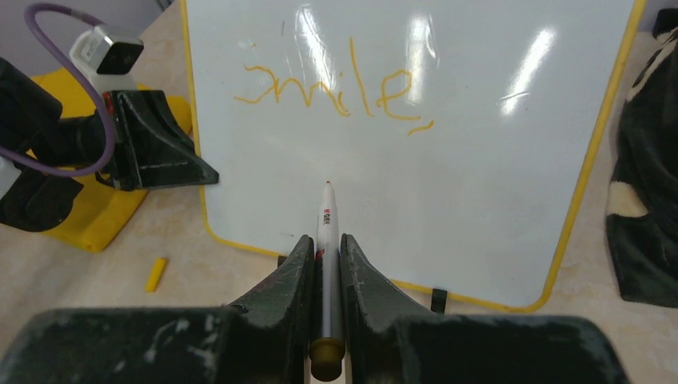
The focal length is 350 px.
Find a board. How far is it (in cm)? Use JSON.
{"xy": [429, 102], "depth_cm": 26.7}
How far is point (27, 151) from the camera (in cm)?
33.9
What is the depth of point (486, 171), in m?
0.270
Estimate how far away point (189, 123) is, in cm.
52.5
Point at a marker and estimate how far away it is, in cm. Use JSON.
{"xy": [328, 347], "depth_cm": 9.2}
